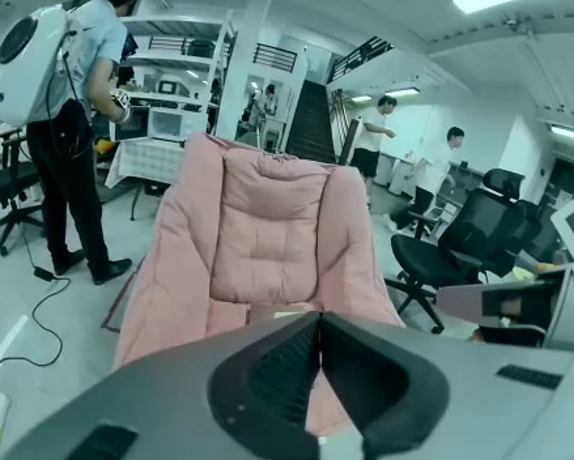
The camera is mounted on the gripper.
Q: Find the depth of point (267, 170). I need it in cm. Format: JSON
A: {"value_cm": 62.8}
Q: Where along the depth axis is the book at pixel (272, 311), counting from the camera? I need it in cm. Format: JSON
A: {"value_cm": 56.6}
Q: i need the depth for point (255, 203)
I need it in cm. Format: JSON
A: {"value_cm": 63.6}
